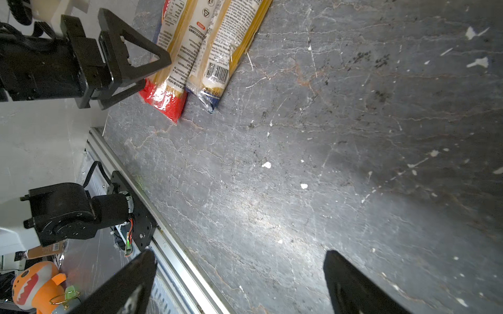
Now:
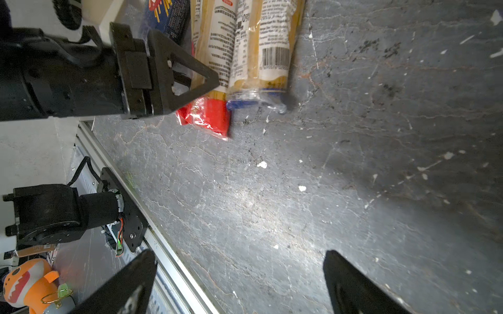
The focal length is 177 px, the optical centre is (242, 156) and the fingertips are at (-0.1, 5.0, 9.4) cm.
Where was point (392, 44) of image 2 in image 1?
[382, 56]
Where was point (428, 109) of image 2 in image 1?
[415, 112]
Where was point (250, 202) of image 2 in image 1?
[255, 200]
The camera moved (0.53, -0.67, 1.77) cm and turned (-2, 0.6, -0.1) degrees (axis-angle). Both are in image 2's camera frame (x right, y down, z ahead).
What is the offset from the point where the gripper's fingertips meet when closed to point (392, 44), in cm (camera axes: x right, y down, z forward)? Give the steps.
Match in image 1: (382, 56)
Lens distortion: small
Corrected for the turn = (382, 56) rotated by (2, -0.6, 0.1) degrees = (382, 49)
Shift in x = 382 - 392 = -10 px
Pixels from centre = 382 - 242 = 140 px
Depth = (focal length × move right - pixels from centre × move ahead) / shift = (177 × 0.53 - 140 × 1.77) / (-10) = (93.81 - 247.8) / (-10) = -153.99 / (-10) = 15.4 cm
Right of the camera ≈ 13.2 cm
Down from the camera ≈ -9.2 cm
Offset = (right, down, depth) - fingertips = (13.2, -9.2, 15.4) - (-0.1, 5.0, 9.4) = (13.3, -14.2, 6.0) cm
Between the fingers? no
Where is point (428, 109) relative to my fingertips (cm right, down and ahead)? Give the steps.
Match in image 1: (415, 112)
Lens distortion: small
Corrected for the turn = (415, 112) rotated by (2, -0.6, 0.1) degrees = (413, 106)
Shift in x = 413 - 428 = -15 px
Pixels from centre = 413 - 242 = 171 px
Depth = (focal length × move right - pixels from centre × move ahead) / shift = (177 × 0.53 - 171 × 1.77) / (-15) = (93.81 - 302.67) / (-15) = -208.86 / (-15) = 13.9 cm
Right of the camera ≈ 14.7 cm
Down from the camera ≈ -3.5 cm
Offset = (right, down, depth) - fingertips = (14.7, -3.5, 13.9) - (-0.1, 5.0, 9.4) = (14.8, -8.5, 4.5) cm
Between the fingers? no
